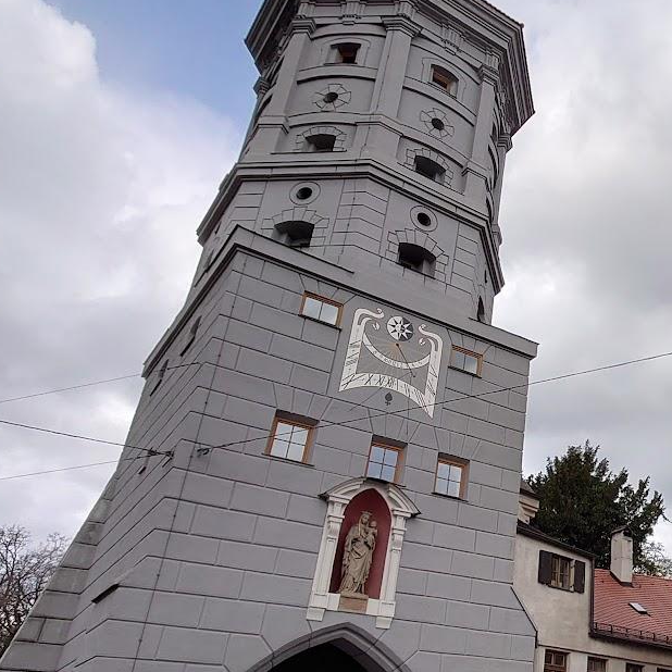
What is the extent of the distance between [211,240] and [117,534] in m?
8.91

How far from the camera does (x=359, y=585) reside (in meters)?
15.0

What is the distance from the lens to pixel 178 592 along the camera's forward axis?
44.2ft

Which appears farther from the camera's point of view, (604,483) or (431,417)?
(604,483)

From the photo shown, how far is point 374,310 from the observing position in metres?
18.0

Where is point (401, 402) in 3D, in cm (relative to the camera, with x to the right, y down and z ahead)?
(139, 143, 1717)

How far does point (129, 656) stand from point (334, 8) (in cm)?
1894

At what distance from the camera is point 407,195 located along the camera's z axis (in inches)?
806

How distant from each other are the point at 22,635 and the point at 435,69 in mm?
18157

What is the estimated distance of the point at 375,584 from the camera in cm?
1530

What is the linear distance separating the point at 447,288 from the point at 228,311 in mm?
6158

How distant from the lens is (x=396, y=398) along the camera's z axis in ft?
56.2

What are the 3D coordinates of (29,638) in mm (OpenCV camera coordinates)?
(-6324, 6252, 16081)

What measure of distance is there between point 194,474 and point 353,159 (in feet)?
31.0

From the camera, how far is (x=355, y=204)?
19.8 meters

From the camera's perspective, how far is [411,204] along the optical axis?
20.5 m

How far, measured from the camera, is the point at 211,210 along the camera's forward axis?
896 inches

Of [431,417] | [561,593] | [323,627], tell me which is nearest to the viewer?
[323,627]

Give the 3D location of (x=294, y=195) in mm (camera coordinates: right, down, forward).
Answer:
(-1065, -3536, 20476)

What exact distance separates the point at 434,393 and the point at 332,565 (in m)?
4.67

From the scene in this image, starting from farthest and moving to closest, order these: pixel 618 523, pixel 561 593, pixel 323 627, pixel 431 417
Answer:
pixel 618 523 → pixel 561 593 → pixel 431 417 → pixel 323 627

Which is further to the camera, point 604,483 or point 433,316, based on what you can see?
point 604,483
